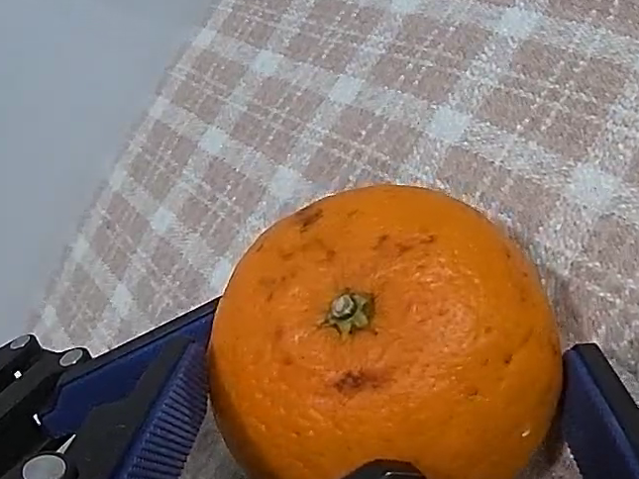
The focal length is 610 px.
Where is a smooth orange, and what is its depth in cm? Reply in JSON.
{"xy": [384, 325], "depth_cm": 10.2}
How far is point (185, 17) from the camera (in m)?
0.289
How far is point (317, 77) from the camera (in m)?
0.220
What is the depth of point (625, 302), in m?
0.127
